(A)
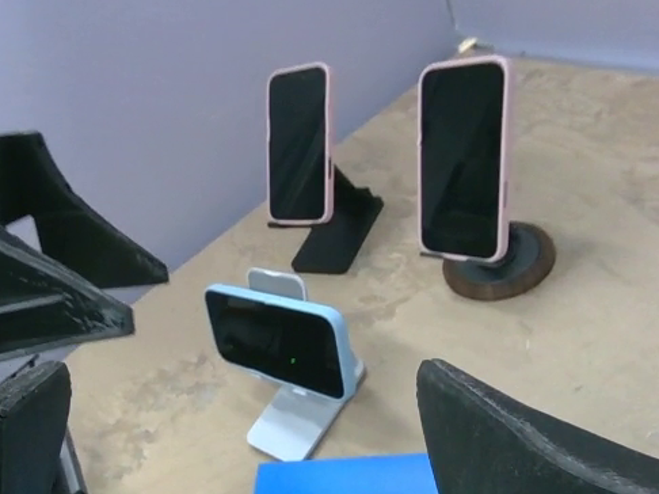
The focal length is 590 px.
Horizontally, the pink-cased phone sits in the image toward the right.
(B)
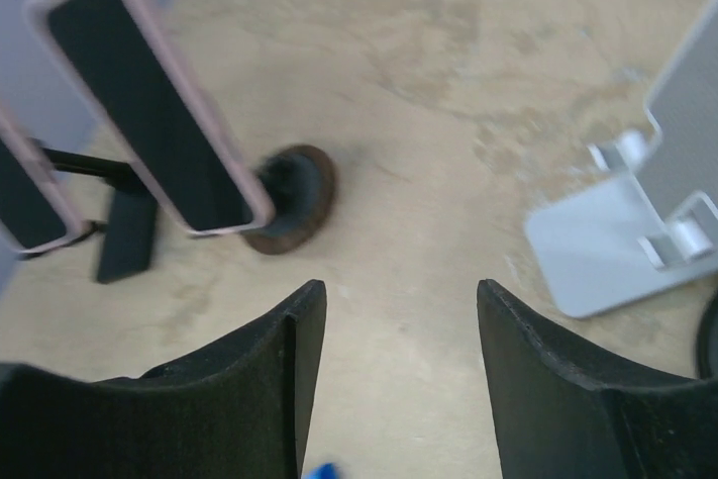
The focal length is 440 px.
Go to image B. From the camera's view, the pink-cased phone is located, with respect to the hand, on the left.
